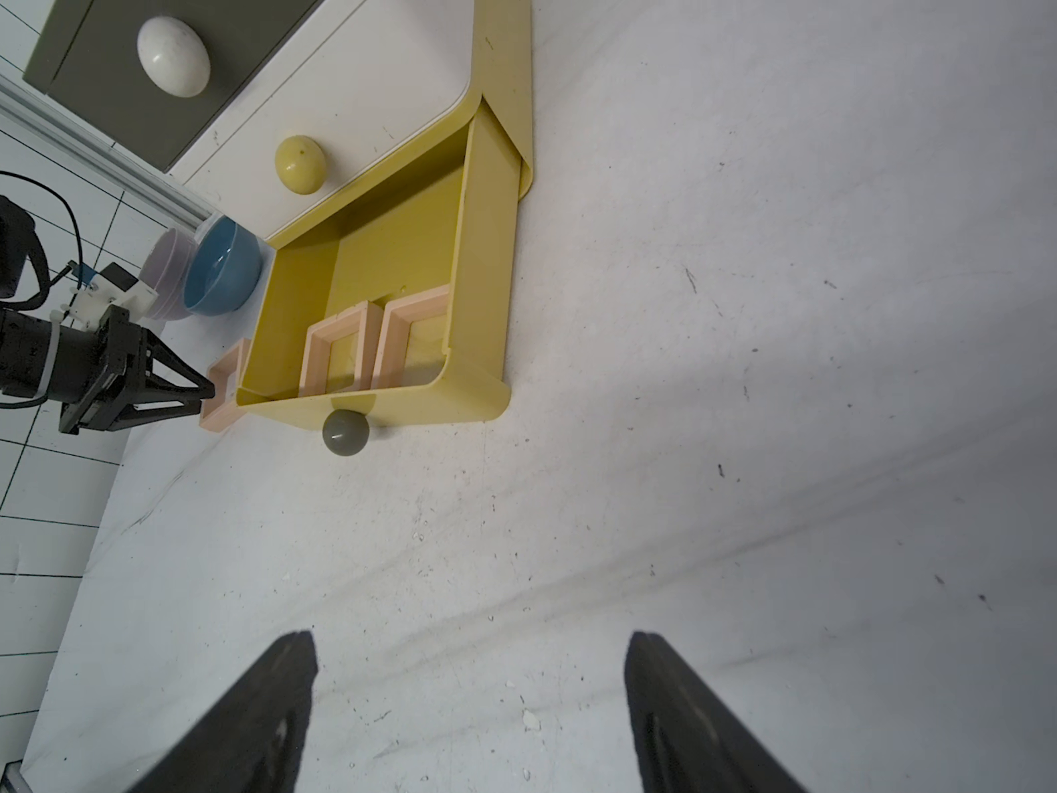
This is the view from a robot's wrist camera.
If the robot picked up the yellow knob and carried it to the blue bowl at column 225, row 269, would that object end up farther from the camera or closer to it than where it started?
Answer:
Farther.
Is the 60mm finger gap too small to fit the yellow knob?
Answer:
No.
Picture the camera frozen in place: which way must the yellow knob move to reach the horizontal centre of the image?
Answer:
Right.
